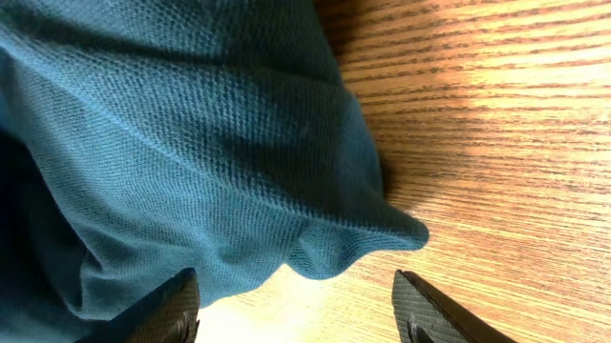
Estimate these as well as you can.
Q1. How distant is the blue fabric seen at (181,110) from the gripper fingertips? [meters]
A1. 0.063

